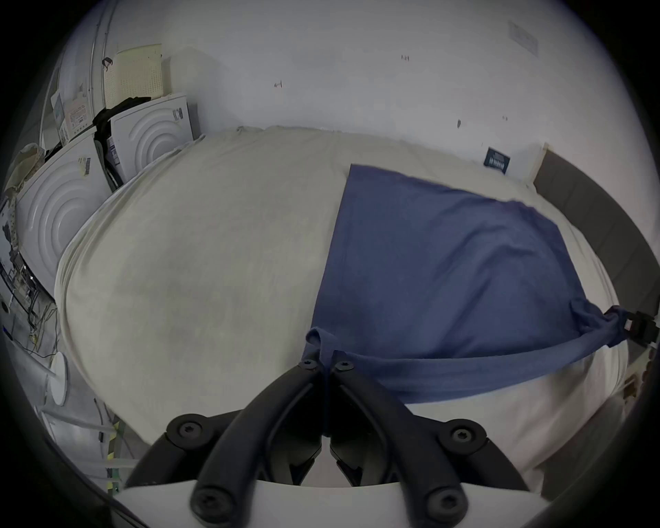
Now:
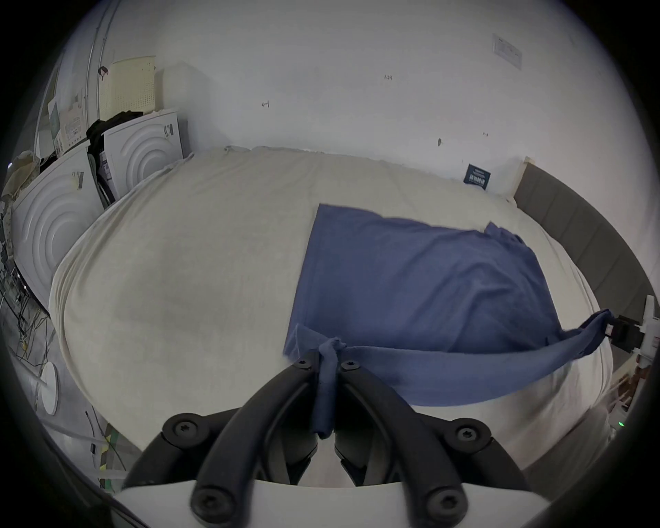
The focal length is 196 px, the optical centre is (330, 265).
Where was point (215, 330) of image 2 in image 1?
[229, 301]
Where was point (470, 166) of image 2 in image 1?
[490, 149]
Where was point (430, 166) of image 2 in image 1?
[449, 147]
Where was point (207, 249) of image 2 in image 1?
[221, 216]
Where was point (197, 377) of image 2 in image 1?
[205, 358]
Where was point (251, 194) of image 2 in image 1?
[269, 165]
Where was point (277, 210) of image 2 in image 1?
[298, 178]
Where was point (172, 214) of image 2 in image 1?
[183, 188]
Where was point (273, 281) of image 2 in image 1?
[298, 246]
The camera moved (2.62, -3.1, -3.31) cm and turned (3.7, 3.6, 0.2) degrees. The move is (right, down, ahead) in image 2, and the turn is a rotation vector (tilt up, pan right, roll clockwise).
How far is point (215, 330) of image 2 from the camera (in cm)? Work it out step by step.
Match in image 1: (229, 301)
Lens distortion: too large to triangulate
Depth by eye ≈ 20.6 cm
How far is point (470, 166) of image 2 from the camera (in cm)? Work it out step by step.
Match in image 1: (490, 149)
Lens distortion: too large to triangulate
Depth by eye ≈ 86.4 cm
